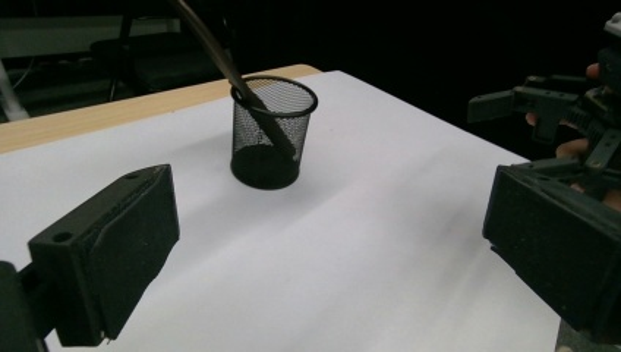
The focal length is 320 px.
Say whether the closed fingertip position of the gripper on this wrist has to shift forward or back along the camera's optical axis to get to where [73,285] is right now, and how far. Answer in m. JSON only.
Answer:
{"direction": "back", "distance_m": 0.056}

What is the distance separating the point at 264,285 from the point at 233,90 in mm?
187

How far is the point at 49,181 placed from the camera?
0.309 meters

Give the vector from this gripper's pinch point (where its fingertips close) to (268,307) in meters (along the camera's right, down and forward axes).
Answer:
(-0.043, 0.099, 0.141)

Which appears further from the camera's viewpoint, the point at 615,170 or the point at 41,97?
the point at 41,97

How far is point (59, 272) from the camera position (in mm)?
56

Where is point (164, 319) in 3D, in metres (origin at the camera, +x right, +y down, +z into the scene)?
(-0.106, 0.105, 0.231)

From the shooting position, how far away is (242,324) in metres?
0.239

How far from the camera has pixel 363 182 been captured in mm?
405

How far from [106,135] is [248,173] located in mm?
186

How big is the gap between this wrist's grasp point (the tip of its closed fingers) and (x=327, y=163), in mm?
311

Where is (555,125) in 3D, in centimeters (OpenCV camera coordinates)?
(21.5, -4.4, 27.3)

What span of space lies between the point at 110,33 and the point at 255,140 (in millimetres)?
1539

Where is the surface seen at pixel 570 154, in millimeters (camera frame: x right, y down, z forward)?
(199, -16, 238)

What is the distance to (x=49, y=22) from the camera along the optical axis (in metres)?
1.305

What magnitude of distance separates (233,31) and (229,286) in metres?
1.179

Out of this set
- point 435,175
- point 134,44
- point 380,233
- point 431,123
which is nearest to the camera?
point 380,233

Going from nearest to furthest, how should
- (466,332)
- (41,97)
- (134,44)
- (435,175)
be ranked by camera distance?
(466,332) < (435,175) < (134,44) < (41,97)

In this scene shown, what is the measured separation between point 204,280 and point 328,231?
130 mm

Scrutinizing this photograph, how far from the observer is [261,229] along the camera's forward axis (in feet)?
1.029

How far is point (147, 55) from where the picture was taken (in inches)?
43.35

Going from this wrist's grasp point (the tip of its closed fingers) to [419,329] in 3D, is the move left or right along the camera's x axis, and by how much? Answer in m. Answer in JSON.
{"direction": "right", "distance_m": 0.081}

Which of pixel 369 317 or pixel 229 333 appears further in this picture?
pixel 369 317

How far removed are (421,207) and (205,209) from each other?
25.1 cm

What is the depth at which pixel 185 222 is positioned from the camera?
30.4 cm

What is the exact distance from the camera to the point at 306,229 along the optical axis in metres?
0.325

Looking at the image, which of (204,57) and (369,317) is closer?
(369,317)
